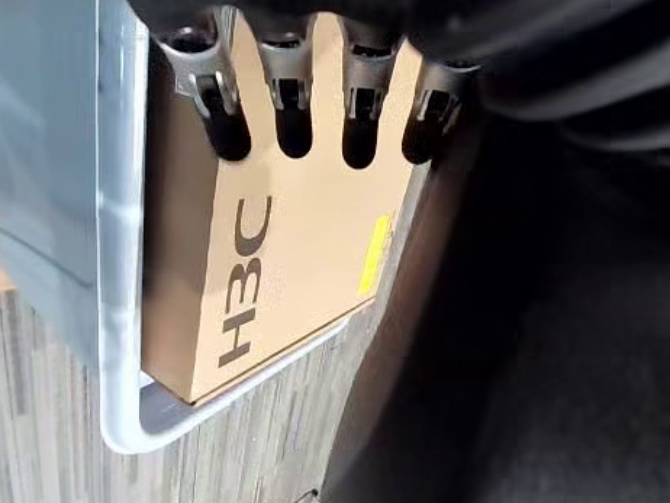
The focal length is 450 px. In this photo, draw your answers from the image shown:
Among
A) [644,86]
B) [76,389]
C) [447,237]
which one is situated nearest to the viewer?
[644,86]

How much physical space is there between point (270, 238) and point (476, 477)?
32.0cm

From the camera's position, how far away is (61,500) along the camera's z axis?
0.988 metres

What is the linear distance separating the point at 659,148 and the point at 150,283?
1.174 feet

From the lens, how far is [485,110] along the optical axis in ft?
0.347

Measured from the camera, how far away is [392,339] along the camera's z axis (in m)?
0.106

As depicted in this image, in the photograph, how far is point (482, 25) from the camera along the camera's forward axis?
0.065 m

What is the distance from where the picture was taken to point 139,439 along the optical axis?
0.410m

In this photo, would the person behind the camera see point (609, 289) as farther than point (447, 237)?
No

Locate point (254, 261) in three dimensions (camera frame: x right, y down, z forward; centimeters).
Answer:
(-6.7, 0.9, 37.6)

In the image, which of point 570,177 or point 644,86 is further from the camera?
point 570,177

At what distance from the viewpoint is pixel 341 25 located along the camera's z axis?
101 millimetres

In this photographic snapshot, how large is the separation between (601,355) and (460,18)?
0.195ft

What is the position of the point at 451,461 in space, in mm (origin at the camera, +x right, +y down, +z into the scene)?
(20, 36, 77)

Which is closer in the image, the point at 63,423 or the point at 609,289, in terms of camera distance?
the point at 609,289

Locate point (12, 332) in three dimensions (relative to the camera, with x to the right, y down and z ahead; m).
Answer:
(-0.556, 0.141, 0.791)

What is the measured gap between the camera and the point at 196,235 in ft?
1.102

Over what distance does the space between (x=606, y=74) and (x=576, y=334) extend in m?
0.043

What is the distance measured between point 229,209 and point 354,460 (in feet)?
0.864

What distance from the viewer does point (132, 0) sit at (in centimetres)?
8.1

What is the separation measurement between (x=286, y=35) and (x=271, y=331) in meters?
0.365

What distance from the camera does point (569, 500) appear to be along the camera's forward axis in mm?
67

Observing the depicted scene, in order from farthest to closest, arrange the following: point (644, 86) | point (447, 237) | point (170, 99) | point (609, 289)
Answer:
point (170, 99) > point (447, 237) > point (609, 289) > point (644, 86)
